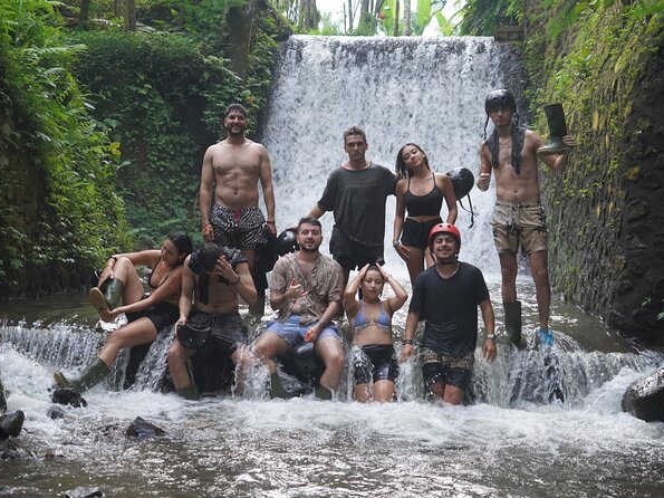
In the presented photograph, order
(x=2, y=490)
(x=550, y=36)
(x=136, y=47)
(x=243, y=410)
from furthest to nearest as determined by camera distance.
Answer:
(x=136, y=47) → (x=550, y=36) → (x=243, y=410) → (x=2, y=490)

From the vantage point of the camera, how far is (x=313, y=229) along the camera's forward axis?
286 inches

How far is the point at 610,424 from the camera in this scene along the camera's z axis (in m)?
6.34

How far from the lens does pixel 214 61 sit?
16741 mm

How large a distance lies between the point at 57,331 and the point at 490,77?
1142 cm

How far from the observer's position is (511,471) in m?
5.04

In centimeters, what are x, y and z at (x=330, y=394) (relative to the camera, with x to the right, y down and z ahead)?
(-1, 116, 694)

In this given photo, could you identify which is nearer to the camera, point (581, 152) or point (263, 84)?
point (581, 152)

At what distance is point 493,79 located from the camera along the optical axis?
16.9 metres

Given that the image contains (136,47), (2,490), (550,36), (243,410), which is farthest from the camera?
(136,47)

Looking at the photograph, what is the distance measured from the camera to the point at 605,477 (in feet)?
16.3

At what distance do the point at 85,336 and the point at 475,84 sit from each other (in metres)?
11.1

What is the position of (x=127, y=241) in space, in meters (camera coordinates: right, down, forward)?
(-2.91, -0.10, 12.43)

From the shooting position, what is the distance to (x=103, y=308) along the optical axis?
7.00 m

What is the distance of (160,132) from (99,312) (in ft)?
32.3

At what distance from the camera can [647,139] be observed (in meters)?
8.09

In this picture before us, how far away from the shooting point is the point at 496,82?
16809 mm

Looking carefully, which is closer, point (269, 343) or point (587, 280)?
point (269, 343)

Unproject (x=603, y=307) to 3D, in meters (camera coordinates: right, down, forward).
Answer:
(2.70, 0.58, 8.71)

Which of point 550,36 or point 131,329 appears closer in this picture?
point 131,329

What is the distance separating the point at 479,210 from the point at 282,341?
8677 millimetres

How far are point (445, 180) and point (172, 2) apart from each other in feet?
41.1

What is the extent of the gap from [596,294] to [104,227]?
6.46m
